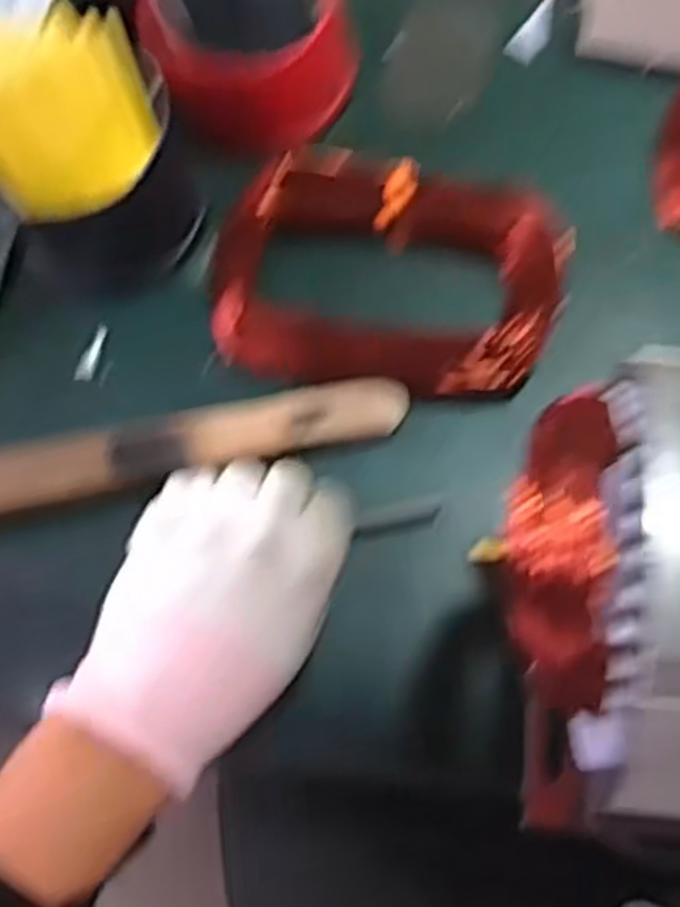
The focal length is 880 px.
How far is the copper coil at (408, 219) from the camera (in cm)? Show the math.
Endpoints: (211, 267), (566, 267)
True size ≈ 18.7 cm
Size in pixels = 566 - 211 = 355 px
Depth = focal length * true size / size in pixels = 880 * 18.7 / 355 = 46.4 cm
